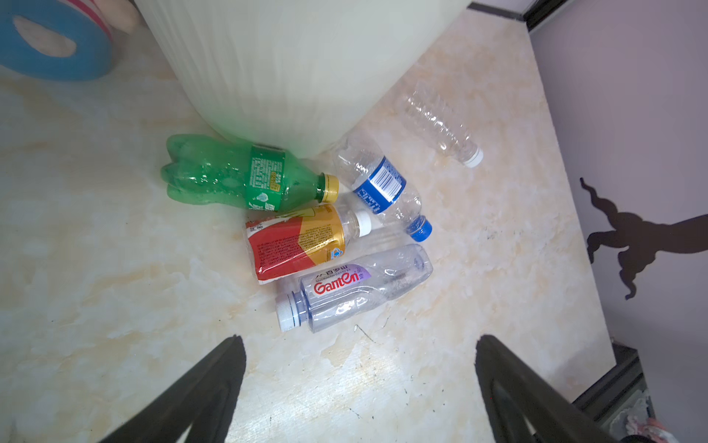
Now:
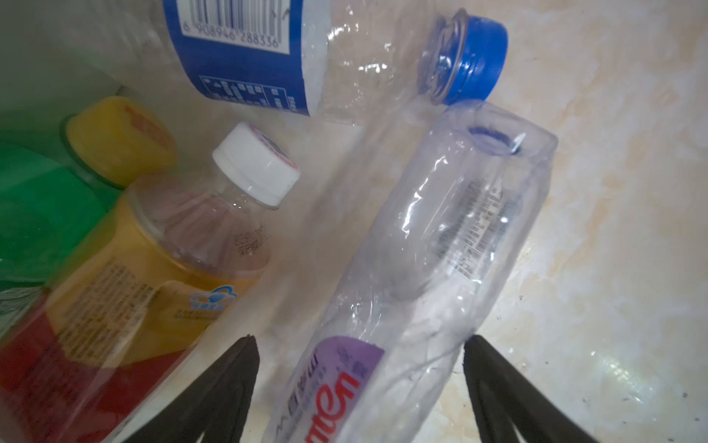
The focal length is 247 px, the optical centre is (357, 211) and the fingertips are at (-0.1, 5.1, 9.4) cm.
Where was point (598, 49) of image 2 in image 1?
[451, 248]
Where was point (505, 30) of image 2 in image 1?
[431, 226]
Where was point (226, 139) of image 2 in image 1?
[360, 211]
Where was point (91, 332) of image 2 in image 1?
[310, 239]
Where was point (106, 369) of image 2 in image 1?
[305, 253]
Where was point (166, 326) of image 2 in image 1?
[324, 252]
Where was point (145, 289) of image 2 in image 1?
[331, 238]
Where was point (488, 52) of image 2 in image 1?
[426, 230]
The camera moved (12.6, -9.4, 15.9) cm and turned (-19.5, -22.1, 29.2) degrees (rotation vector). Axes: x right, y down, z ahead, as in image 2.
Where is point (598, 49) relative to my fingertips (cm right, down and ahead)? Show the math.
Match in image 1: (451, 248)
Lens distortion: small, but non-square pixels can throw off triangulation
Estimated depth ≈ 12.2 cm
Right of the camera ≈ 11.9 cm
Down from the camera ≈ -7.5 cm
Offset = (right, down, depth) - fingertips = (11.9, -7.5, 12.2) - (-0.1, 5.1, 9.4) = (12.0, -12.6, 2.8) cm
If I closed now, would that point be between the fingertips? no
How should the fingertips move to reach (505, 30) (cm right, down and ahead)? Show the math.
Match in image 1: (431, 226)
Lens distortion: small, but non-square pixels can throw off triangulation
Estimated depth ≈ 9.2 cm
Right of the camera ≈ 5.5 cm
Down from the camera ≈ -6.3 cm
Offset = (right, down, depth) - fingertips = (5.5, -6.3, 9.2) - (-0.1, 5.1, 9.4) = (5.6, -11.4, -0.2) cm
If I closed now, would that point be between the fingertips? no
